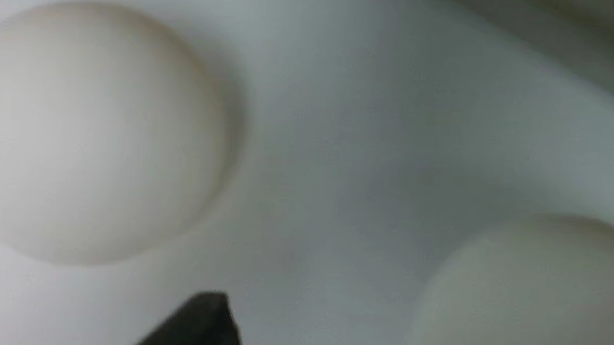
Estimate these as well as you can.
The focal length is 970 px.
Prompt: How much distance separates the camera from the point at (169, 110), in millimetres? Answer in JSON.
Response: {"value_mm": 178}

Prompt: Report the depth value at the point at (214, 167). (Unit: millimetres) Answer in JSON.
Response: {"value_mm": 173}

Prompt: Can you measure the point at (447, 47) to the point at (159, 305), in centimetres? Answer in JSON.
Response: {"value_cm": 6.6}

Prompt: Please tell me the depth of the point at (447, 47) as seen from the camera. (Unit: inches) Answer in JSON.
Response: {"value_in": 6.8}

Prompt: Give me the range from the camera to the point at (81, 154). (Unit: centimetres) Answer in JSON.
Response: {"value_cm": 17.8}

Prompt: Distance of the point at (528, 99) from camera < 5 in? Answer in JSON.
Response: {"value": false}

